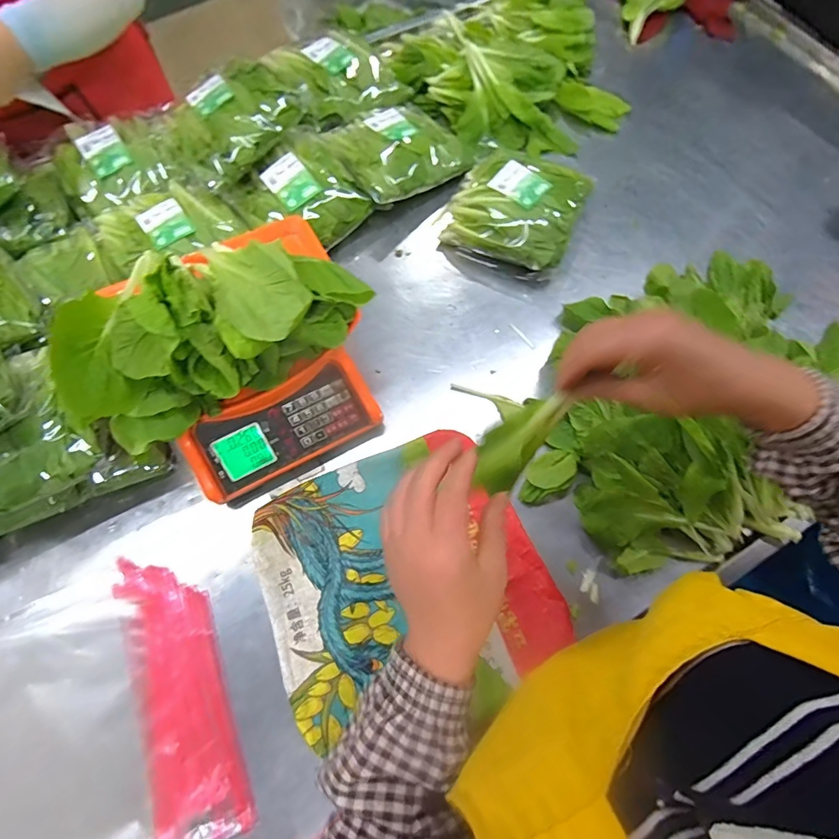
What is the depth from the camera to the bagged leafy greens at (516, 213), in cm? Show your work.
Edge pixels: (452, 195), (570, 240)
Actual size parallel to the image plane ≈ 20.4 cm
Size in pixels = √((570 - 452)² + (240 - 195)²) = 126 px
Focal length ≈ 440 px
Distance = focal length × actual size / size in pixels = 440 × 20.4 / 126 = 71.2 cm
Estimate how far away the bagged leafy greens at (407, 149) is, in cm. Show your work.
Edge pixels: (357, 185), (457, 137)
Actual size parallel to the image plane ≈ 19.0 cm
Size in pixels = √((457 - 357)² + (185 - 137)²) = 111 px
Distance = focal length × actual size / size in pixels = 440 × 19.0 / 111 = 75.3 cm
